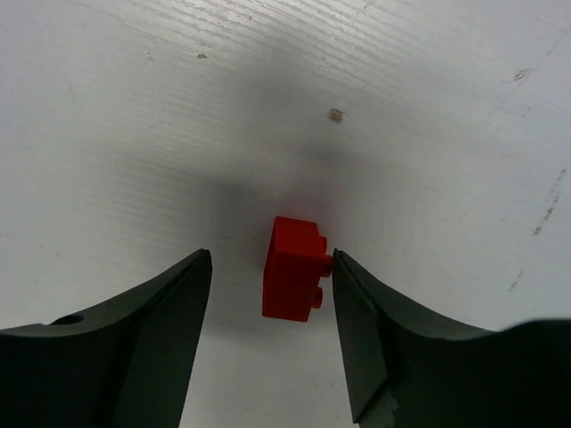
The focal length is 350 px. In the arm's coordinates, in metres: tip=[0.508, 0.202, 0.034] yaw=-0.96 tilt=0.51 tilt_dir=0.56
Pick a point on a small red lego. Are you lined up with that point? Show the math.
Small red lego: pixel (293, 267)
Spot straight below the gripper: (271, 258)
Offset right in the image ≈ 0.009 m
Offset up in the image ≈ 0.004 m
Image right, in the arm's axes = (cos(yaw), sin(yaw)) = (cos(-0.96), sin(-0.96)) = (0.574, -0.819)
Image up, in the arm's axes = (-sin(yaw), cos(yaw)) = (0.819, 0.574)
Move = offset right * image right + offset up * image up = 0.009 * (0.574, -0.819) + 0.004 * (0.819, 0.574) = (0.008, -0.005) m
Goal = tip + move = (0.508, 0.202) + (0.008, -0.005) = (0.516, 0.197) m
Distance to move = sqrt(0.008^2 + (-0.005)^2) = 0.009 m
Lined up (within 0.02 m)? 0.009 < 0.02, so yes
